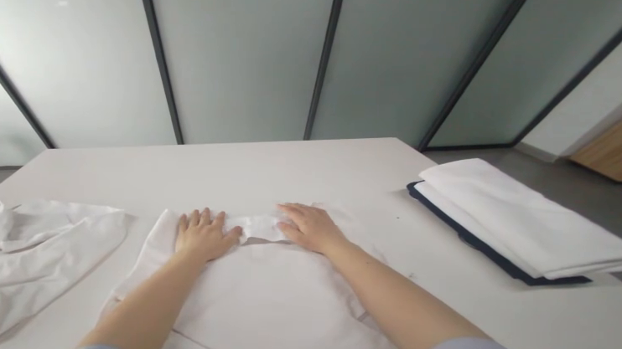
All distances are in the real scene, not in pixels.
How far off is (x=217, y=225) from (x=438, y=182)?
467mm

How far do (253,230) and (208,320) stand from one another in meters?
0.211

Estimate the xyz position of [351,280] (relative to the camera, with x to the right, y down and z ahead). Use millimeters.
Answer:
(61, 210, 391)

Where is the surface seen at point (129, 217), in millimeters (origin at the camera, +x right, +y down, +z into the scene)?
(-379, 117, 467)

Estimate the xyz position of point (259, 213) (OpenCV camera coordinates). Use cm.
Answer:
(-10.2, 10.6, 51.9)

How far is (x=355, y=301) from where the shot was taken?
1.239 ft

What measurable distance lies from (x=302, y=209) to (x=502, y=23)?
7.099 feet

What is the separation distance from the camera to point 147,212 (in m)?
0.522

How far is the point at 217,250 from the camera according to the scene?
15.69 inches

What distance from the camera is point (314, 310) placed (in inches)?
13.45

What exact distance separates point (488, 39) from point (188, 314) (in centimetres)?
245.1

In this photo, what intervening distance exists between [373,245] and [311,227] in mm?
121

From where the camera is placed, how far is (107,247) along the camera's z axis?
14.77 inches

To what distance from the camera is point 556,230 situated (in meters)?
0.509

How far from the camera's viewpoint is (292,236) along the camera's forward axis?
1.495 feet

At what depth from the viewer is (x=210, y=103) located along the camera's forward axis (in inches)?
71.55

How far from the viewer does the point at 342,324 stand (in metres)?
0.333
